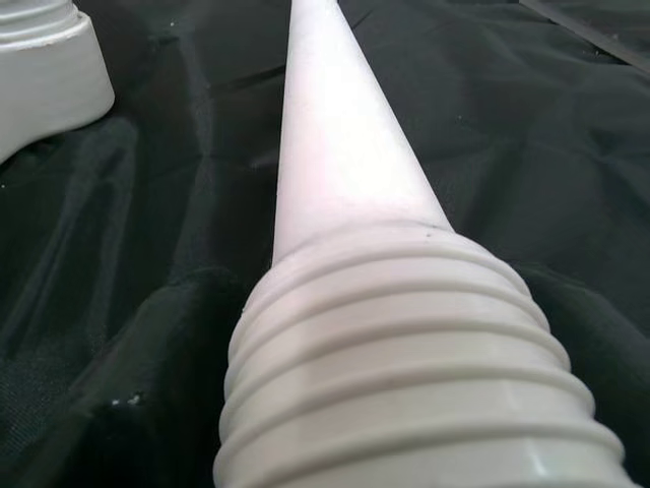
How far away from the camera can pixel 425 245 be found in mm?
61

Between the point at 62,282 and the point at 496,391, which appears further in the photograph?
the point at 62,282

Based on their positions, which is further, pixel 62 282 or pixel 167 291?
pixel 62 282

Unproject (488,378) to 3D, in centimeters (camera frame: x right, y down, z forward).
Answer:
(2.0, 1.7, 5.0)

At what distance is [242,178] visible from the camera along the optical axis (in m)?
0.15

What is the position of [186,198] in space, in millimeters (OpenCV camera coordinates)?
(-47, -13, 139)

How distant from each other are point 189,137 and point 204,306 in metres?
0.11

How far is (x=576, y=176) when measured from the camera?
0.14 metres

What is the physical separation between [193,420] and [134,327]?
0.056 feet

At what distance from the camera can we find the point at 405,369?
0.160 ft

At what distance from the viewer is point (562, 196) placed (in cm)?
13.6

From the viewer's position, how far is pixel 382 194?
0.08m

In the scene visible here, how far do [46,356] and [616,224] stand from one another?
16.4cm

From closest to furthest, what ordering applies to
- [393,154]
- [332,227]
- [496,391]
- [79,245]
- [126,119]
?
[496,391] → [332,227] → [393,154] → [79,245] → [126,119]

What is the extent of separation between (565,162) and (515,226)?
0.142 ft

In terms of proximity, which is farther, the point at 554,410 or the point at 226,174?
the point at 226,174

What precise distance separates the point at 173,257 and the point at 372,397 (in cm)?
9.1

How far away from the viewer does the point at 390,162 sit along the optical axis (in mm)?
91

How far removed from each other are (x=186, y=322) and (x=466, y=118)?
0.490 feet

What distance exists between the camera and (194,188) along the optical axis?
14.2cm

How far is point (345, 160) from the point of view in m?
0.09

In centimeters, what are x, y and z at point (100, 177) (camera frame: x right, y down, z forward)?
(-8.1, -2.2, 14.7)

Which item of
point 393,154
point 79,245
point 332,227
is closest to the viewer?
point 332,227
